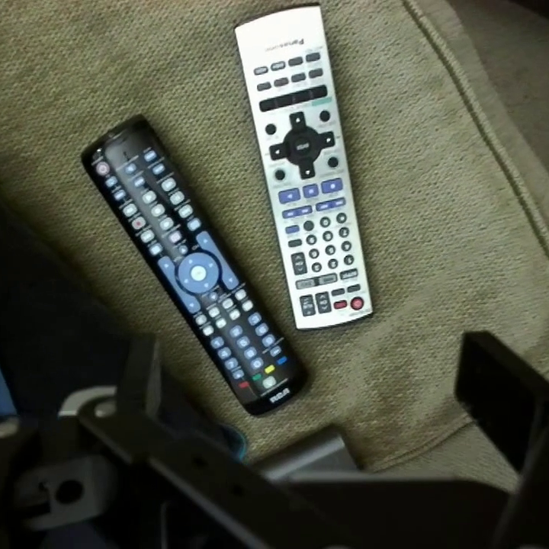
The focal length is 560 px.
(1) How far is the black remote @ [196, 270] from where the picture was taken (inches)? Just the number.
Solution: 13.4
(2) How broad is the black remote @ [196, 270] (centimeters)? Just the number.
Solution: 4.5
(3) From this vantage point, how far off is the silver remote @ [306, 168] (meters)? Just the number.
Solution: 0.336
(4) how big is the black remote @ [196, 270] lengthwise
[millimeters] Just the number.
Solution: 203
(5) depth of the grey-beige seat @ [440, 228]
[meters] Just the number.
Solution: 0.359
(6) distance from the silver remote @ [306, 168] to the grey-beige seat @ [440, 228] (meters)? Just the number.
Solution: 0.099
